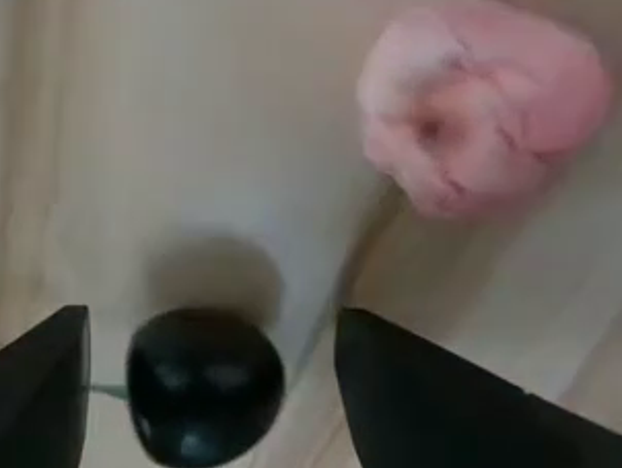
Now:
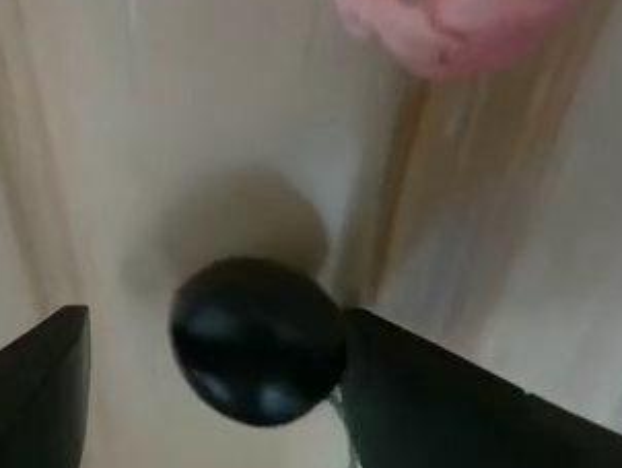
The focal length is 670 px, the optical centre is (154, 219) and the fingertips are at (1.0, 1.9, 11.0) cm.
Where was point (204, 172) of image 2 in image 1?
[193, 224]
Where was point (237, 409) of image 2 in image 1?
[165, 453]
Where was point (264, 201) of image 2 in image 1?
[235, 262]
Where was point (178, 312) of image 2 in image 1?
[137, 348]
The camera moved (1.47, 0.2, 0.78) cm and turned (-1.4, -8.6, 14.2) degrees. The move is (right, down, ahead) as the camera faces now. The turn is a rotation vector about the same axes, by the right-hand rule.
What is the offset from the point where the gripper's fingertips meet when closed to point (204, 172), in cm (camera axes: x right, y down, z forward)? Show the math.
In image 1: (193, 224)
Lens distortion: small
Without the rotation = (193, 224) rotated by (1.4, 8.6, -14.2) degrees = (293, 185)
Parallax in x = 293 − 204 = 89 px
Pixels from centre = 293 − 154 = 139 px
Depth = (focal length × move right − pixels from centre × move ahead) / parallax = (670 × 1.47 − 139 × 0.78) / 89 = (984.9 − 108.42) / 89 = 876.48 / 89 = 9.8 cm
Right of the camera = (x − centre x) × depth / focal length = (204 − 154) × 9.8 / 670 = 0.7 cm
Down from the camera = (y − centre y) × depth / focal length = (172 − 219) × 9.8 / 670 = -0.7 cm
Offset = (right, down, depth) − fingertips = (0.7, -0.7, 9.8) − (1.0, 1.9, 11.0) = (-0.3, -2.6, -1.2) cm
Would the fingertips close on that exact spot? no
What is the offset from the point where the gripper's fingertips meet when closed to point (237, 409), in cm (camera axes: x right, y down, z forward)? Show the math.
In image 1: (165, 453)
Lens distortion: small
Without the rotation = (165, 453) rotated by (1.4, 8.6, -14.2) degrees = (321, 417)
Parallax in x = 321 − 237 = 84 px
Pixels from centre = 321 − 154 = 167 px
Depth = (focal length × move right − pixels from centre × move ahead) / parallax = (670 × 1.47 − 167 × 0.78) / 84 = (984.9 − 130.26) / 84 = 854.64 / 84 = 10.2 cm
Right of the camera = (x − centre x) × depth / focal length = (237 − 154) × 10.2 / 670 = 1.3 cm
Down from the camera = (y − centre y) × depth / focal length = (409 − 219) × 10.2 / 670 = 2.9 cm
Offset = (right, down, depth) − fingertips = (1.3, 2.9, 10.2) − (1.0, 1.9, 11.0) = (0.3, 1.0, -0.8) cm
Would the fingertips close on that exact spot? yes
